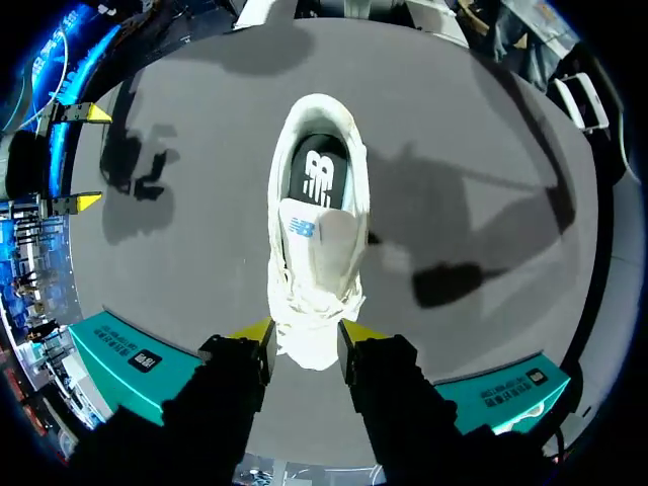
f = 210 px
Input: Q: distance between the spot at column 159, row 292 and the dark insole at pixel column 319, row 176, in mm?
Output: about 334mm
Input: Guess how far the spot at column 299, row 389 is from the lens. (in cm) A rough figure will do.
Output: about 29cm
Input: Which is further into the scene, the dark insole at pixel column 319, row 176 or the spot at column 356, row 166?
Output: the dark insole at pixel column 319, row 176
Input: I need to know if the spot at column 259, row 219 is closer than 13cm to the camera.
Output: no
